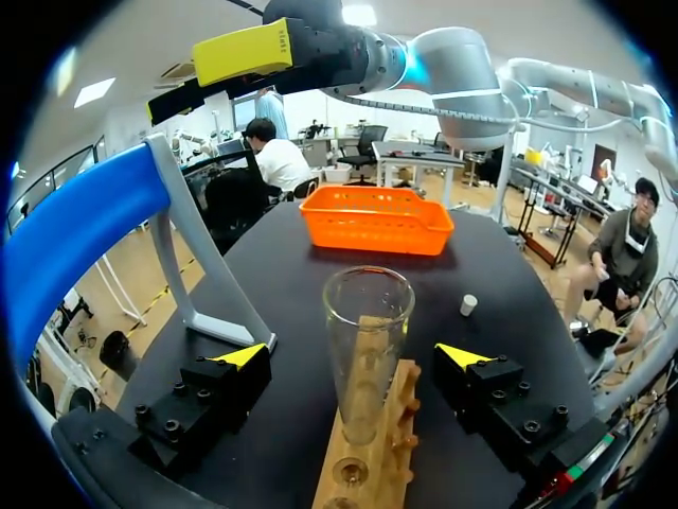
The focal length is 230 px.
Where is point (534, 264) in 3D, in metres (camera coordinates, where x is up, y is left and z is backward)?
(0.005, -1.770, -1.624)

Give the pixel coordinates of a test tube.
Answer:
[367, 319]

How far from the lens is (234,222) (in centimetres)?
98.9

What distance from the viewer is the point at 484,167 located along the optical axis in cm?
349.2

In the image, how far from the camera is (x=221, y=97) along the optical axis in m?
3.985

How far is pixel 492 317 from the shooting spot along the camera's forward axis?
29.0cm

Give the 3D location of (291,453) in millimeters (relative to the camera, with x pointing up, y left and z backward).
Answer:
(-186, 57, -159)

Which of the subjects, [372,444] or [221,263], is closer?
[372,444]

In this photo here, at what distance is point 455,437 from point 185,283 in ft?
6.723

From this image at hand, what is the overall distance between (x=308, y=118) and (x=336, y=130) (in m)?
1.436

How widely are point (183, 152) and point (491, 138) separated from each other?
3362 mm

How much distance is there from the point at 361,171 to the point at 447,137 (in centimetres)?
359.8

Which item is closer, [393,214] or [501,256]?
[393,214]

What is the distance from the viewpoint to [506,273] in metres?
0.374

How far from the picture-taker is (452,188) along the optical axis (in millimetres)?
3459

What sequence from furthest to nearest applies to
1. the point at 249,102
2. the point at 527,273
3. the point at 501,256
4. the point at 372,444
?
the point at 249,102
the point at 501,256
the point at 527,273
the point at 372,444

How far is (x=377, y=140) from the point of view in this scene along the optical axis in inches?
106.61

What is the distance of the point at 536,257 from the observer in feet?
5.659
